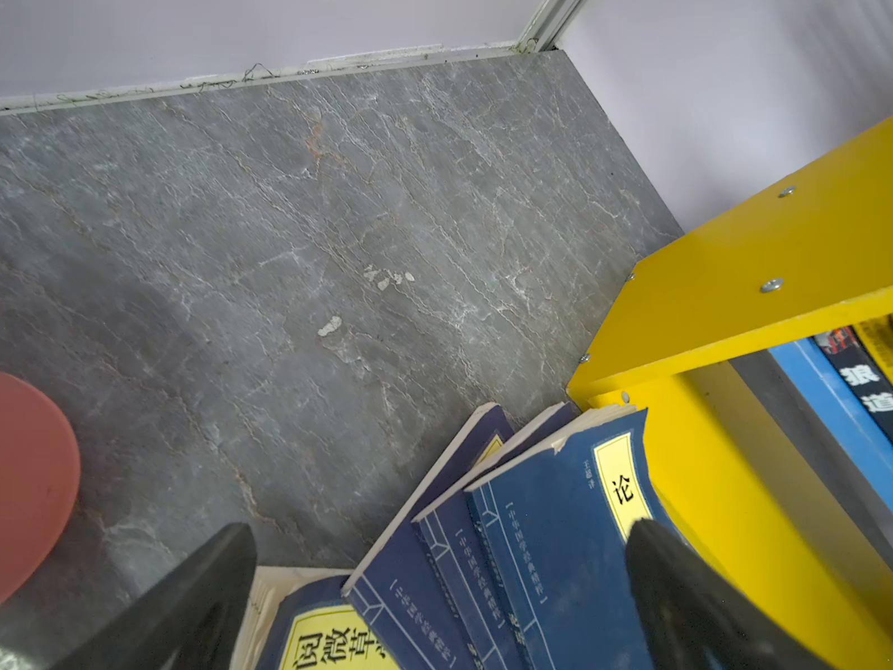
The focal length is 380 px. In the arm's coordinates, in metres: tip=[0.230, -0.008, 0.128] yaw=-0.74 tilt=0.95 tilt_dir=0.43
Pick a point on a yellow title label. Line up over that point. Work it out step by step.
Yellow title label: pixel (614, 458)
Spot straight below the gripper: (315, 522)
Offset right in the picture ≈ 0.171 m
Offset up in the picture ≈ 0.031 m
Picture right, in the arm's axes = (cos(yaw), sin(yaw)) = (cos(-0.74), sin(-0.74)) = (0.738, -0.674)
Picture up, in the arm's axes = (-sin(yaw), cos(yaw)) = (0.674, 0.738)
Move = offset right × picture right + offset up × picture up = 0.171 × (0.738, -0.674) + 0.031 × (0.674, 0.738) = (0.147, -0.092) m
Goal = tip + move = (0.230, -0.008) + (0.147, -0.092) = (0.377, -0.100) m
Distance to move = √(0.147² + (-0.092)²) = 0.173 m
Lined up before moving (within 0.02 m)? 0.173 ≥ 0.02, so no
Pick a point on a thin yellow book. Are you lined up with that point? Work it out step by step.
Thin yellow book: pixel (875, 332)
Spot straight below the gripper: (315, 522)
Offset right in the picture ≈ 0.217 m
Offset up in the picture ≈ 0.078 m
Picture right, in the arm's axes = (cos(yaw), sin(yaw)) = (cos(-0.74), sin(-0.74)) = (0.738, -0.674)
Picture up, in the arm's axes = (-sin(yaw), cos(yaw)) = (0.674, 0.738)
Move = offset right × picture right + offset up × picture up = 0.217 × (0.738, -0.674) + 0.078 × (0.674, 0.738) = (0.213, -0.089) m
Goal = tip + move = (0.230, -0.008) + (0.213, -0.089) = (0.443, -0.097) m
Distance to move = √(0.213² + (-0.089)²) = 0.231 m
Lined up (within 0.02 m)? 0.231 ≥ 0.02, so no
